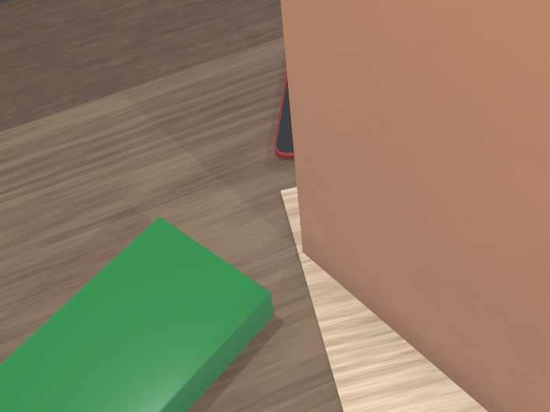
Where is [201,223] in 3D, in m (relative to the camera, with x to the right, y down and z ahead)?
(-0.059, 0.014, 0.576)

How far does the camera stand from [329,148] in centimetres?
41.7

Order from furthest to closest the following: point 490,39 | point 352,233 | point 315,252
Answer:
point 315,252 → point 352,233 → point 490,39

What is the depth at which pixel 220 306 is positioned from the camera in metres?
0.49

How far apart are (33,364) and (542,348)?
318 mm

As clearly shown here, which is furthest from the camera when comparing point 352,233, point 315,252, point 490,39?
point 315,252

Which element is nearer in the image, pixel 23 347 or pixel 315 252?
pixel 23 347

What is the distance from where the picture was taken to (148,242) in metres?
0.53

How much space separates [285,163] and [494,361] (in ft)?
0.85

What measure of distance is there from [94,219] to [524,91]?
1.318 ft

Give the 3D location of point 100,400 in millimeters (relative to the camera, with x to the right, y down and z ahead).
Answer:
(-111, 124, 456)

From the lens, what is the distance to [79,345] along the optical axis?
1.576ft

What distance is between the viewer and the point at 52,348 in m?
0.48

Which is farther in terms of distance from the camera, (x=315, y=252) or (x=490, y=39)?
(x=315, y=252)

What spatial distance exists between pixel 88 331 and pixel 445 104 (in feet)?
0.97

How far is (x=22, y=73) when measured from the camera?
1.68 meters

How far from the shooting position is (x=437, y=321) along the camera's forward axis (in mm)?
443

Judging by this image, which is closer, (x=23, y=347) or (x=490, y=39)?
(x=490, y=39)

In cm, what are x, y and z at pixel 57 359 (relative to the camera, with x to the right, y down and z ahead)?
(-14.4, 10.2, 47.6)

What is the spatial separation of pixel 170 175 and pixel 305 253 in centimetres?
14.2

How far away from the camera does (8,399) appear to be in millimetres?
461

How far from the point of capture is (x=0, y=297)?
54.9 centimetres

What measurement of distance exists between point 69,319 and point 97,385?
0.06 metres
